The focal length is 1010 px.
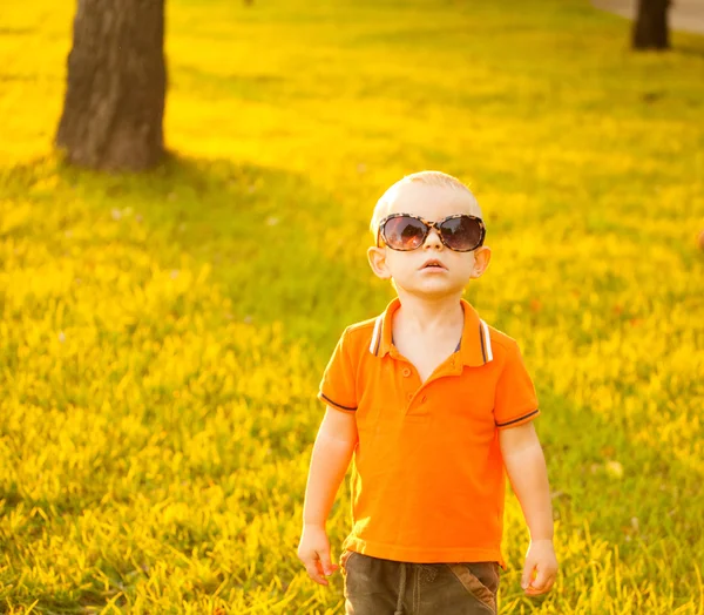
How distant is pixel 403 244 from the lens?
233 centimetres

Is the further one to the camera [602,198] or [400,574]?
[602,198]

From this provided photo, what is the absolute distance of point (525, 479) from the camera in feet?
8.02

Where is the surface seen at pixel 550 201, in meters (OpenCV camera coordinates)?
(1.74, -0.93, 8.80)

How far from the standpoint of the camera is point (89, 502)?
3.78 metres

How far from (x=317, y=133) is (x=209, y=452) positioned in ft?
26.7

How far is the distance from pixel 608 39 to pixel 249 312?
64.2 ft

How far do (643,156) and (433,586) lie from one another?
9505 mm

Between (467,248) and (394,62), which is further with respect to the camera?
(394,62)

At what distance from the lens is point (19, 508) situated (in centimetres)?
362

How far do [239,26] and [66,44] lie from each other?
302 inches

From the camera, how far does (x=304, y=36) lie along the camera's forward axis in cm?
2380

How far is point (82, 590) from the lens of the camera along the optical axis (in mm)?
3287

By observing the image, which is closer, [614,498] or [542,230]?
[614,498]

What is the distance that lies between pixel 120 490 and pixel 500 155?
7.72 m

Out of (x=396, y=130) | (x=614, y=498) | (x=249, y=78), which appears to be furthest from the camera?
(x=249, y=78)

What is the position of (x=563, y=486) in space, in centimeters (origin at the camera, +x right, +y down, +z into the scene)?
(86, 73, 409)

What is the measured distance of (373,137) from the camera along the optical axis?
38.5ft

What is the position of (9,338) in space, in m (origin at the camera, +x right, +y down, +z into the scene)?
(-1.74, 0.16, 5.14)

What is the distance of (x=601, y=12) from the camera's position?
29625 millimetres

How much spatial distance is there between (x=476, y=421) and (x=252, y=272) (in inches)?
165

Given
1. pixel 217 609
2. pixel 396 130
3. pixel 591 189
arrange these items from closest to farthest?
1. pixel 217 609
2. pixel 591 189
3. pixel 396 130

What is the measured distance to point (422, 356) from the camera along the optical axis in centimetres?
240
